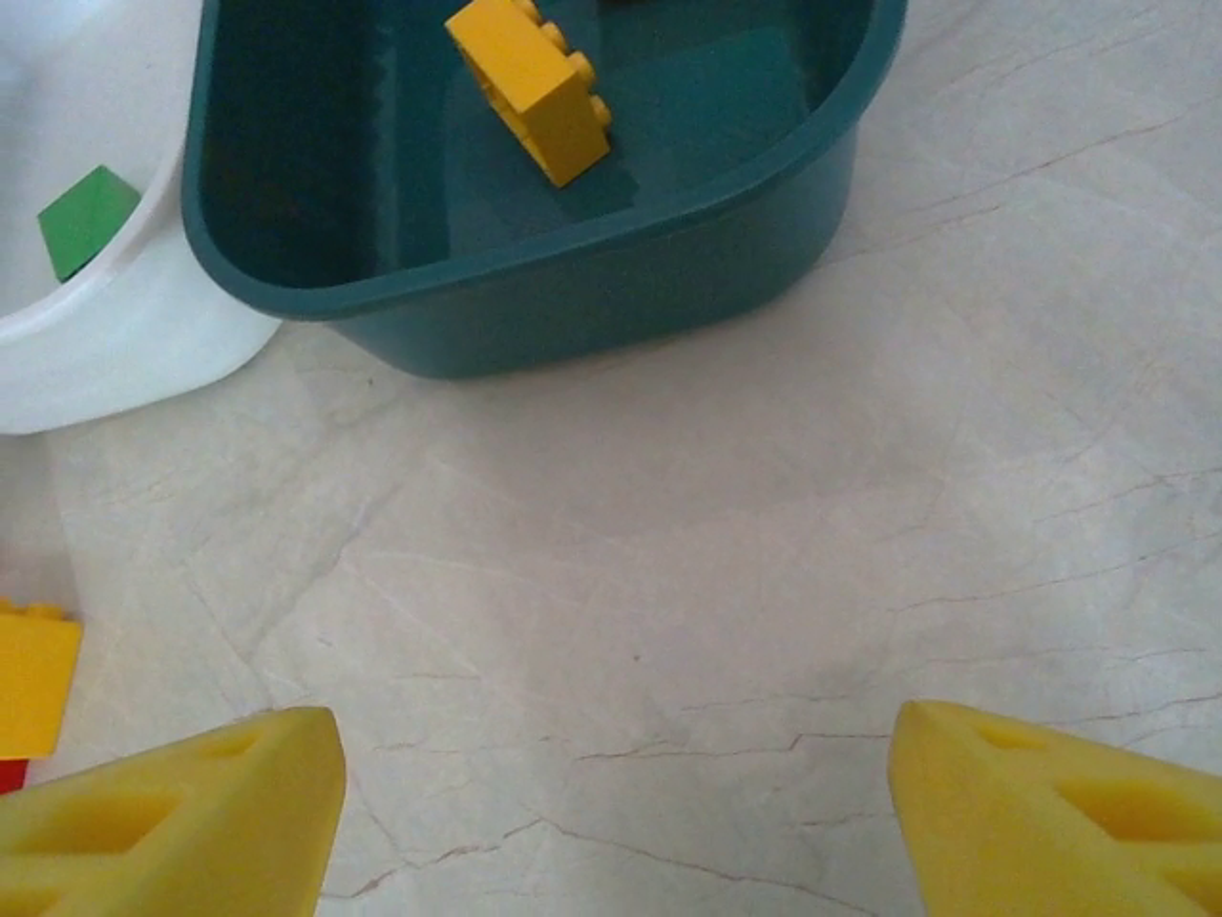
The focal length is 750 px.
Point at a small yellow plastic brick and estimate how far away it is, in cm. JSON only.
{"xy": [41, 644], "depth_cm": 21.5}
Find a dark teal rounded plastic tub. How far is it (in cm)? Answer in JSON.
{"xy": [363, 199], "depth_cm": 23.8}
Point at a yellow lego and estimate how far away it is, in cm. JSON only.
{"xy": [537, 85], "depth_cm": 19.7}
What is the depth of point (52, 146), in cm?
30.9
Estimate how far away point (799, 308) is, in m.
0.193
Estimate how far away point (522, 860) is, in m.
0.169
